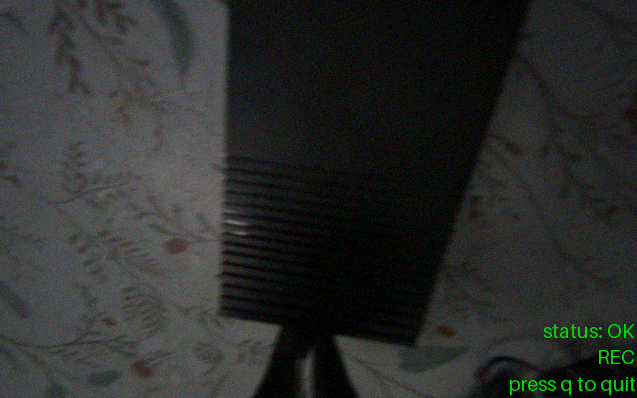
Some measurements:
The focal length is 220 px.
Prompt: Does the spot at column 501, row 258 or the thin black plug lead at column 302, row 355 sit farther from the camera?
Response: the spot at column 501, row 258

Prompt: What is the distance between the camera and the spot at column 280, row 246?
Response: 7.1 centimetres

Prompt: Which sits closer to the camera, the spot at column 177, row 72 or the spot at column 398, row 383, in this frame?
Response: the spot at column 177, row 72

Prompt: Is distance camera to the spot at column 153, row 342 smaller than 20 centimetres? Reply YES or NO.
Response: YES

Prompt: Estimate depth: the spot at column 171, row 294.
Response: 10.8 centimetres

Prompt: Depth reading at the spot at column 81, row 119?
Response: 8.6 centimetres

